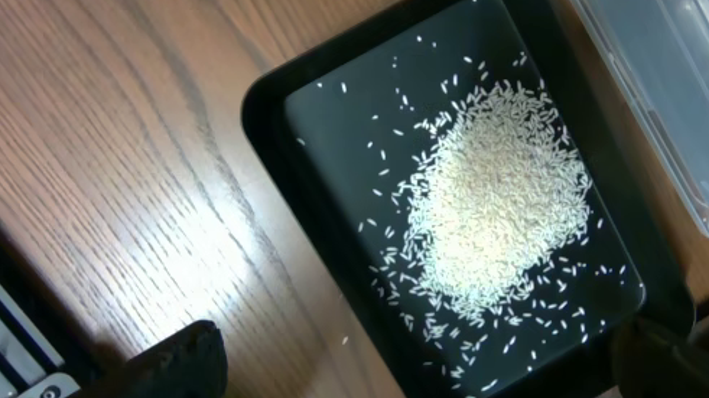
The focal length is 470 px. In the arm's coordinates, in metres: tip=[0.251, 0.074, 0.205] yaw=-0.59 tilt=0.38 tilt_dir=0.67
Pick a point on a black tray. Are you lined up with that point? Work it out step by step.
Black tray: at (481, 13)
Spot straight below the gripper: (375, 197)
Offset right in the picture ≈ 0.067 m
Offset up in the picture ≈ 0.118 m
Picture right, in the arm's axes = (cos(yaw), sin(yaw)) = (cos(-0.59), sin(-0.59)) = (0.831, -0.556)
Picture up, in the arm's axes = (-sin(yaw), cos(yaw)) = (0.556, 0.831)
Move = offset right * picture right + offset up * picture up = 0.067 * (0.831, -0.556) + 0.118 * (0.556, 0.831) = (0.121, 0.061) m
Goal = tip + move = (0.251, 0.074) + (0.121, 0.061) = (0.372, 0.135) m
Distance to move = sqrt(0.121^2 + 0.061^2) = 0.136 m
Lined up (within 0.02 m)? 0.136 >= 0.02, so no
